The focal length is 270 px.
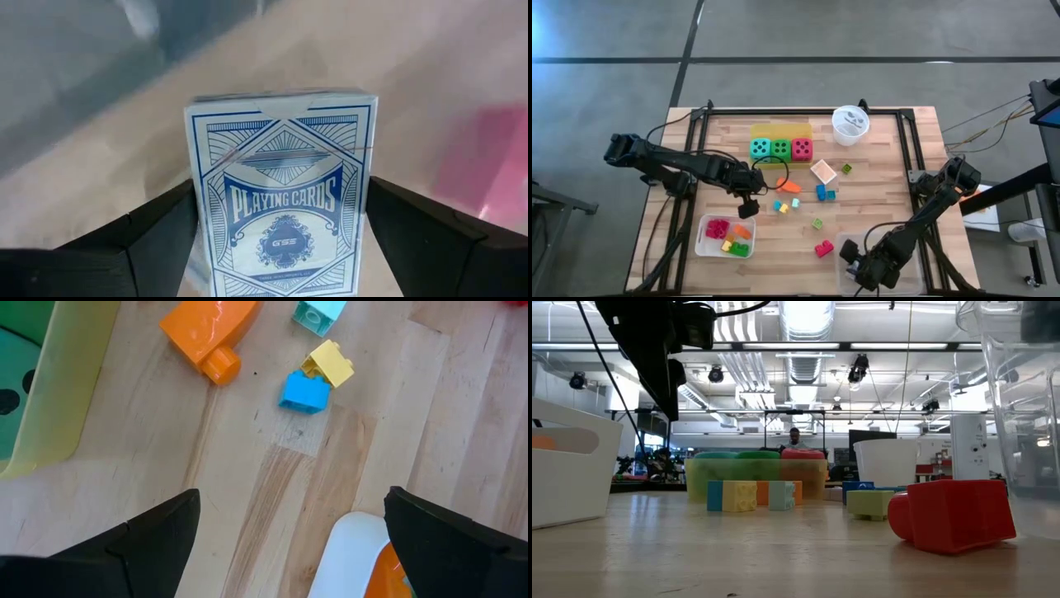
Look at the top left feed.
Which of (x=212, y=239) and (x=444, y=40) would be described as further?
(x=444, y=40)

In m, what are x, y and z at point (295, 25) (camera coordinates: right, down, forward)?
(0.019, -0.068, 0.152)

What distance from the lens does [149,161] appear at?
0.148 meters

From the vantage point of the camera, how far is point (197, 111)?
85 millimetres

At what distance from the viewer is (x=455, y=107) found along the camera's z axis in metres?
0.165

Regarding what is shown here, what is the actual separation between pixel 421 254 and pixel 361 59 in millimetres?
116

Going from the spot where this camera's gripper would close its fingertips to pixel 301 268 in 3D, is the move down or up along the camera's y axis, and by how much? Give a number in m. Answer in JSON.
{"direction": "down", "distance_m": 0.029}

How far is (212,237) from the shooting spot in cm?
9.8

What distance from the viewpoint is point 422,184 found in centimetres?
16.6

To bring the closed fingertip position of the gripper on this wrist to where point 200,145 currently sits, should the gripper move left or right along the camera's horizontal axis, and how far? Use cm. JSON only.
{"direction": "left", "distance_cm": 3.1}

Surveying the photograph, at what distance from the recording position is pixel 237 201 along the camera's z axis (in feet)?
0.310

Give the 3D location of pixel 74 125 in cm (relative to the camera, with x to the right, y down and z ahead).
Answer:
(-10.1, -1.1, 14.3)

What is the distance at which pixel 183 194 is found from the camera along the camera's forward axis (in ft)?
0.288

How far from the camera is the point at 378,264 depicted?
0.166 meters

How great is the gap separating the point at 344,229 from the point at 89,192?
0.133 metres

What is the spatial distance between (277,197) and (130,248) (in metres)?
0.051

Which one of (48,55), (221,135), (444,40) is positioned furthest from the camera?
(444,40)

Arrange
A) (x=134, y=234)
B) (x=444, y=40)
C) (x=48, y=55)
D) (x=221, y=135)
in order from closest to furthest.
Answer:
(x=134, y=234) → (x=221, y=135) → (x=48, y=55) → (x=444, y=40)

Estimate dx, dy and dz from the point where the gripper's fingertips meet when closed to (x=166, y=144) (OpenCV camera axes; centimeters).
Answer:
(-6.3, -1.9, 3.9)

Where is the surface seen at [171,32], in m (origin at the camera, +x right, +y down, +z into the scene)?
(-0.050, -0.062, 0.145)

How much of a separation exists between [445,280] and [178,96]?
0.137 m

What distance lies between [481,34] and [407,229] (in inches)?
6.08

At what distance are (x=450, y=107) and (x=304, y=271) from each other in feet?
0.451

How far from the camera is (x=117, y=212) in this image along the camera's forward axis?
0.483 ft

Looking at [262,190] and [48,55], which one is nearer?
[262,190]

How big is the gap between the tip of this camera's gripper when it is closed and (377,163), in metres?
0.080

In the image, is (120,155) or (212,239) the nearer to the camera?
(212,239)
